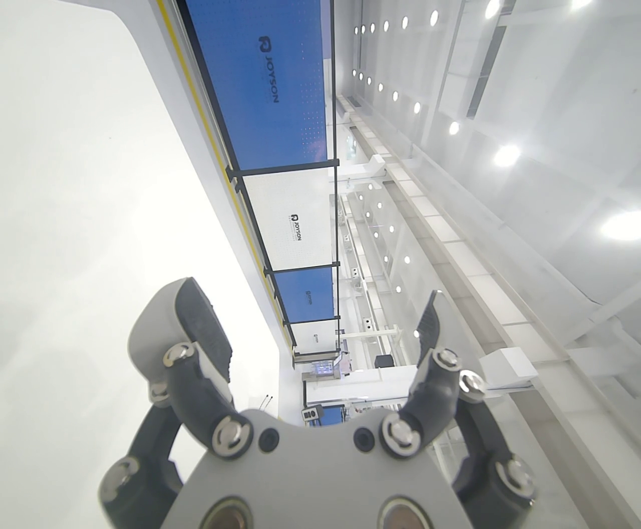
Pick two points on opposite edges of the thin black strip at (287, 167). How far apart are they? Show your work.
Real size ≈ 101.5 cm
Edge pixels: (229, 174), (339, 162)
Size in pixels = sqrt((339 - 229)^2 + (174 - 162)^2) = 111 px
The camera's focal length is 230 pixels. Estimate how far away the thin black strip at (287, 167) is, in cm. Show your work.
Distance = focal length * real size / size in pixels = 230 * 101.5 / 111 = 210.3 cm
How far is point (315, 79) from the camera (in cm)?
177.5
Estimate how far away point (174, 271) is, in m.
0.331
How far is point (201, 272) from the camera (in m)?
0.409
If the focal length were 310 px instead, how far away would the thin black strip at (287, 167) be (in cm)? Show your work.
Distance = focal length * real size / size in pixels = 310 * 101.5 / 111 = 283.5 cm
